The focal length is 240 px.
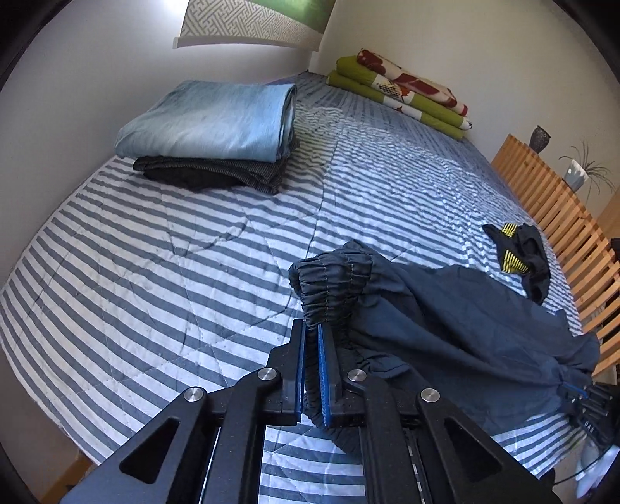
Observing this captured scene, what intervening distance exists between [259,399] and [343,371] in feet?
0.107

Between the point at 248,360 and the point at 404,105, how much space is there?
4.772 feet

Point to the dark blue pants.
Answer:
(457, 333)

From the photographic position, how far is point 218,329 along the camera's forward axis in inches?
8.36

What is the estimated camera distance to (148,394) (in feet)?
0.510

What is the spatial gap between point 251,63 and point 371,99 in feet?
2.460

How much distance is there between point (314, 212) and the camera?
1.114 feet

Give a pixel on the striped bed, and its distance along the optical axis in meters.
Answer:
(163, 248), 0.247 meters

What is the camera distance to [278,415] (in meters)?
0.065

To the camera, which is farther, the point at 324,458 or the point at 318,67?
the point at 318,67

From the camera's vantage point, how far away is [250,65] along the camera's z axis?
0.657 meters

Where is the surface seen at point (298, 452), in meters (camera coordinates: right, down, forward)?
(-0.008, 0.157, 0.160)

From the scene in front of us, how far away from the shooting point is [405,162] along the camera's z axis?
55.4cm

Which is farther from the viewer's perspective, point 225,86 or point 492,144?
point 492,144

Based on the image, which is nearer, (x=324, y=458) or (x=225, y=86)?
(x=324, y=458)

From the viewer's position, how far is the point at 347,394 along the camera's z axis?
0.073 metres

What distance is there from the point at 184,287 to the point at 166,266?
38 millimetres

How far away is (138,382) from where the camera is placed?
0.520 ft

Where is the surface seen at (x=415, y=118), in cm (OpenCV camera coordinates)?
(61.0, -84.9, 109.9)
